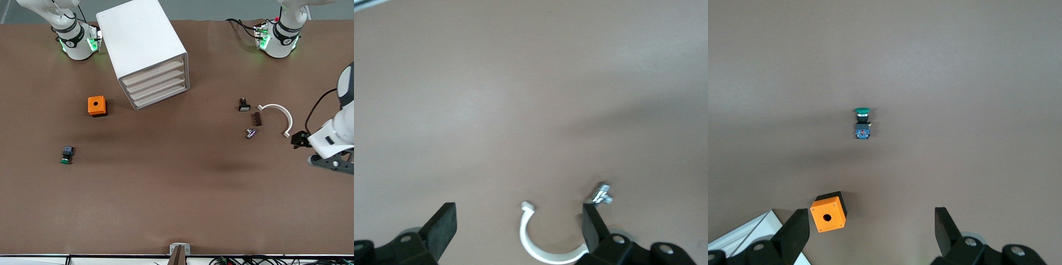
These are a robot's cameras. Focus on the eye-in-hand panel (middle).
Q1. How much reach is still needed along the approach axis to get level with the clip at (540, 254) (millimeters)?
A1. 317 mm

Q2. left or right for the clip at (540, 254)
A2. right

